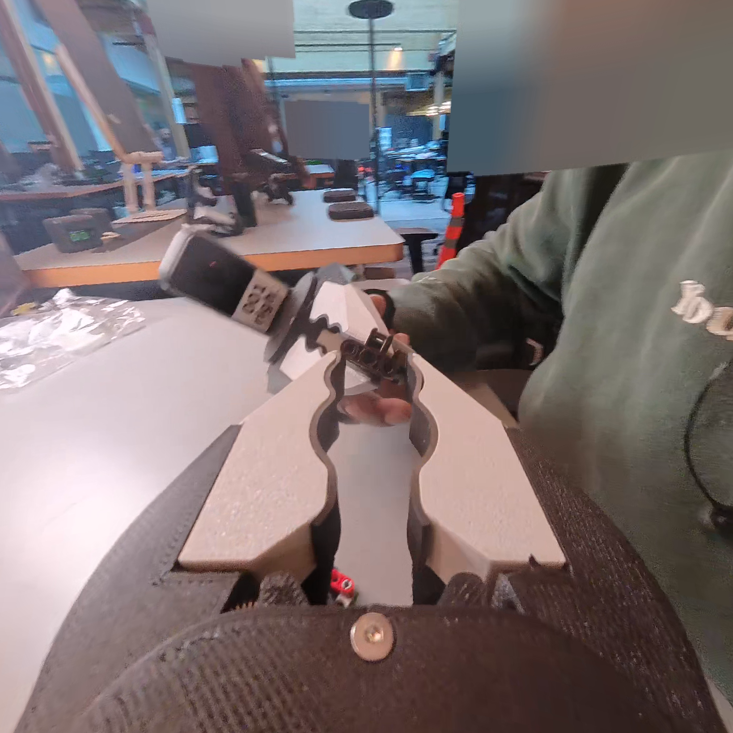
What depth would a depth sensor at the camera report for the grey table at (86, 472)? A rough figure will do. Depth: 305 millimetres.
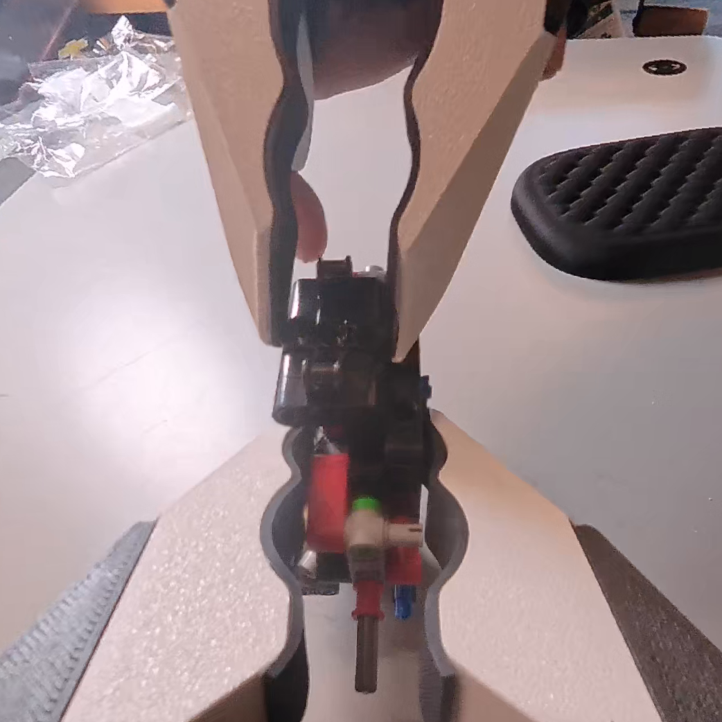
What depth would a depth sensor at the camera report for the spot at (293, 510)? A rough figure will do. Depth: 101 millimetres.
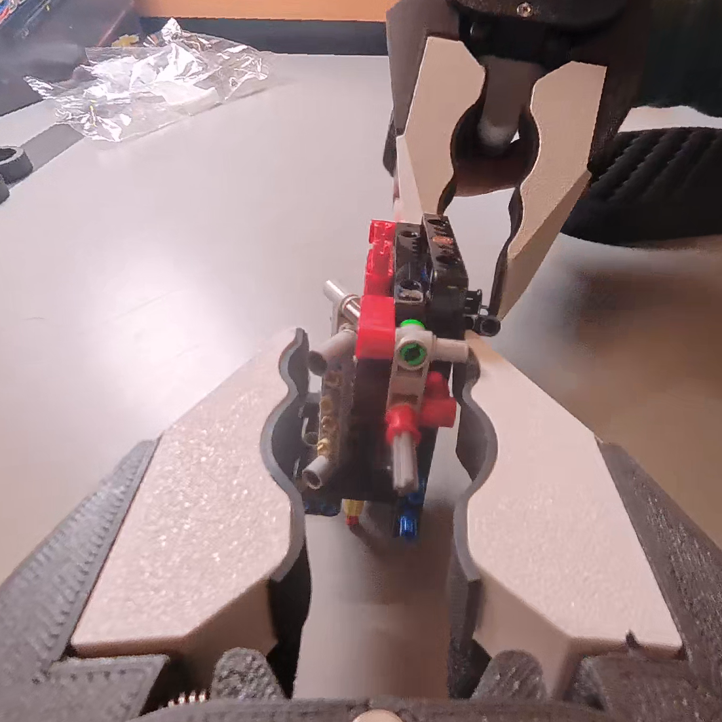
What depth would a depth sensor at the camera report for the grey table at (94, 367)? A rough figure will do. Depth: 273 millimetres.
